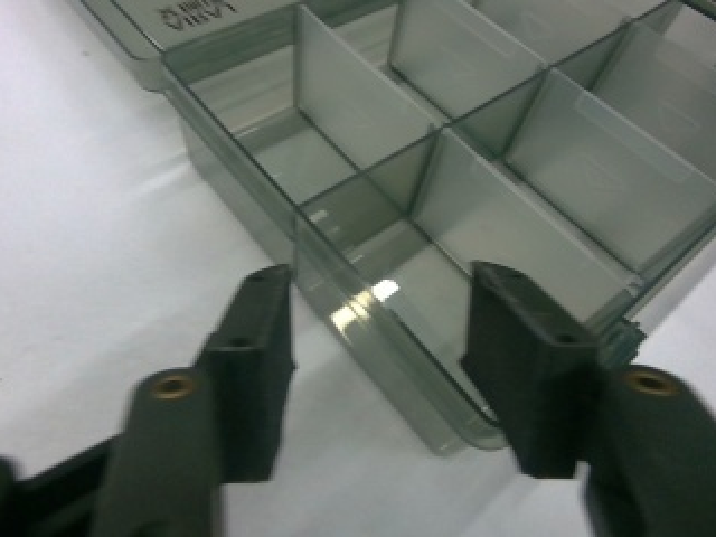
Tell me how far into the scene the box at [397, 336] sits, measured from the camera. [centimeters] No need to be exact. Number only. 10
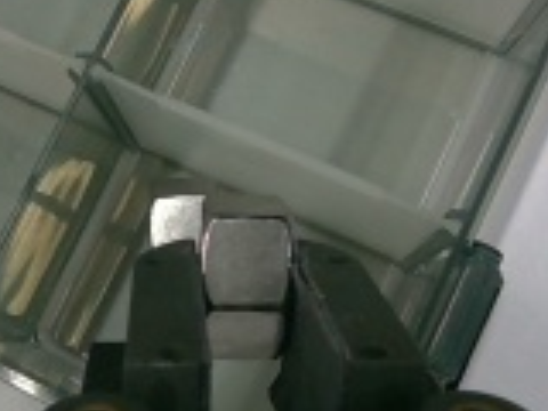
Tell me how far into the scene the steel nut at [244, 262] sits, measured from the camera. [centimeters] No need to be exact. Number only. 9
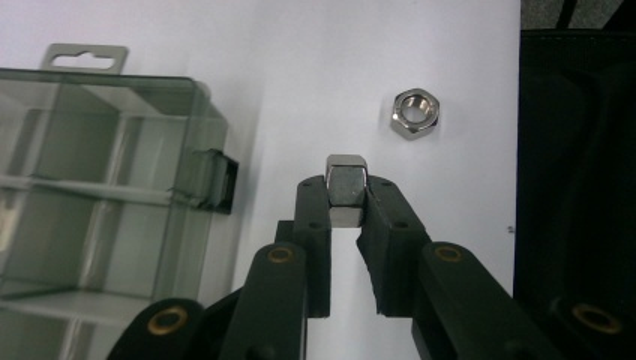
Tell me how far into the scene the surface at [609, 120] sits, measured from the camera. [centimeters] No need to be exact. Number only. 23
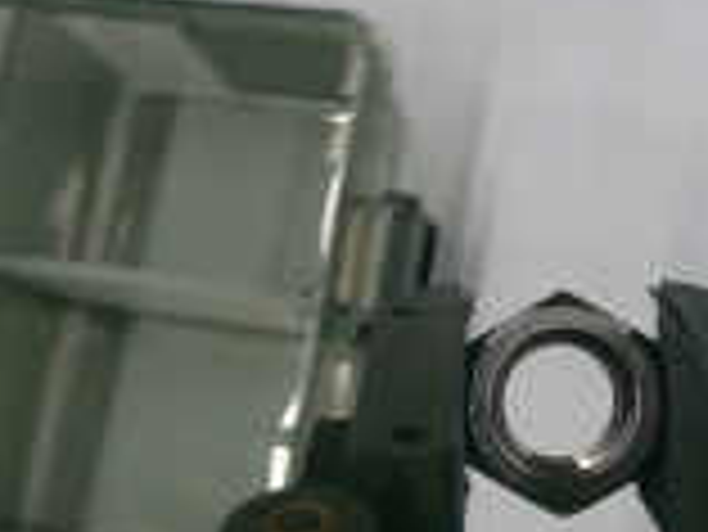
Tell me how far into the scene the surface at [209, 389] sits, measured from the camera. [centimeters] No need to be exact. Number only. 20
